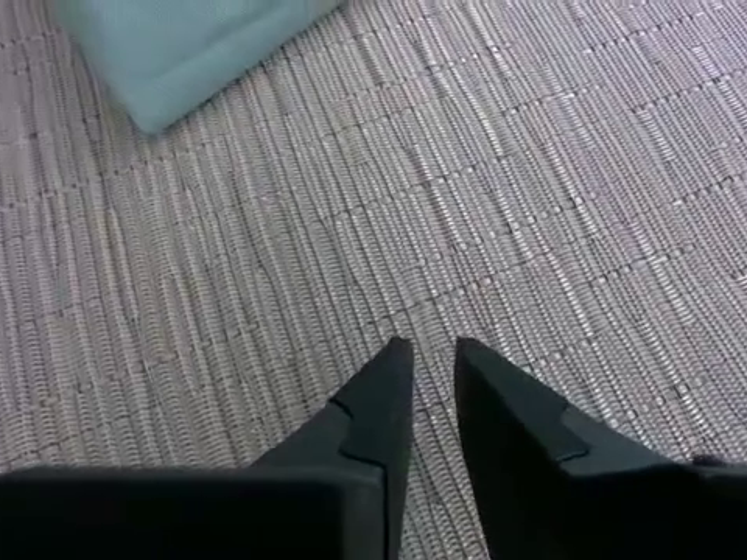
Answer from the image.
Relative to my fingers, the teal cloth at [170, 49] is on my left.
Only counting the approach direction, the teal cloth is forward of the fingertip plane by 4.9 centimeters.
